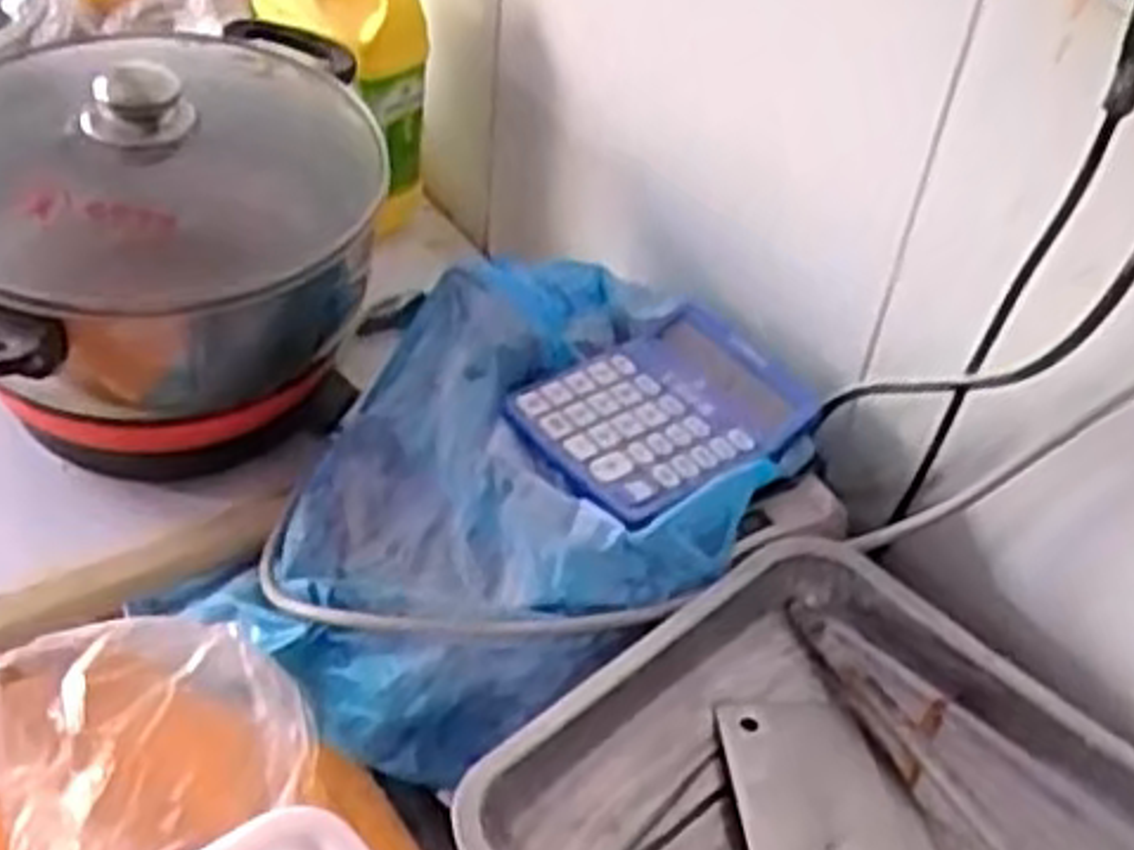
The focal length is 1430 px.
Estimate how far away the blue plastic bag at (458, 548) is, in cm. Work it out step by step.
Opposite edges: (672, 305), (321, 738)
Actual span ≈ 32.2 cm
Apparent span = √((672 - 321)² + (738 - 305)²) = 557 px
Depth = focal length · actual span / apparent span = 1430 · 32.2 / 557 = 82.7 cm
